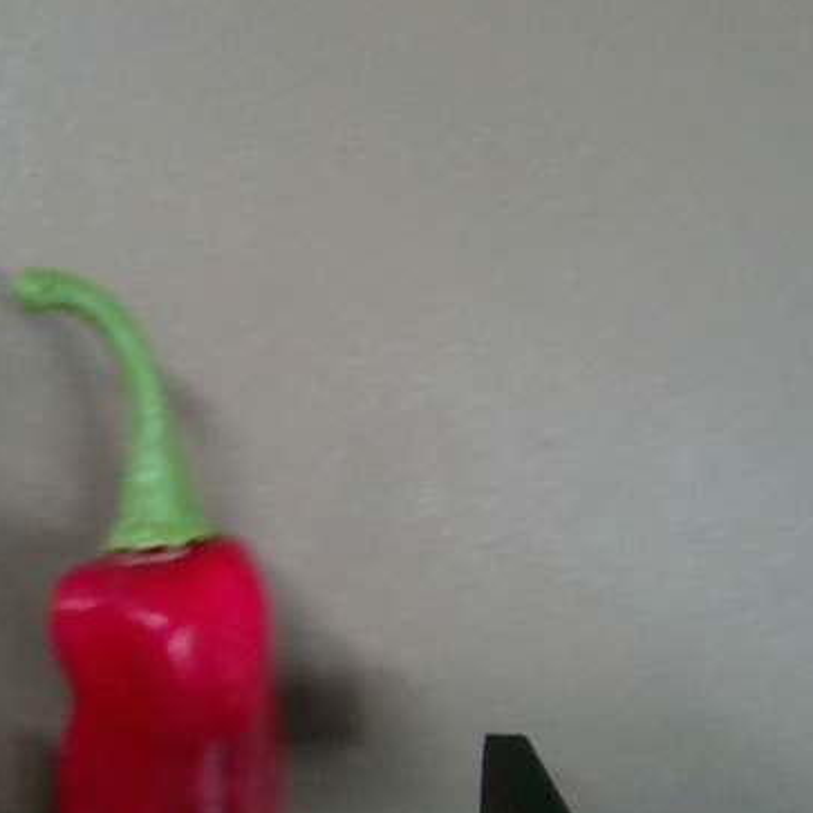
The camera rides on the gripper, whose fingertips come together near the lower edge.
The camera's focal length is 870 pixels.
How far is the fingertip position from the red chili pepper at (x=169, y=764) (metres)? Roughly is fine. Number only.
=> 0.04
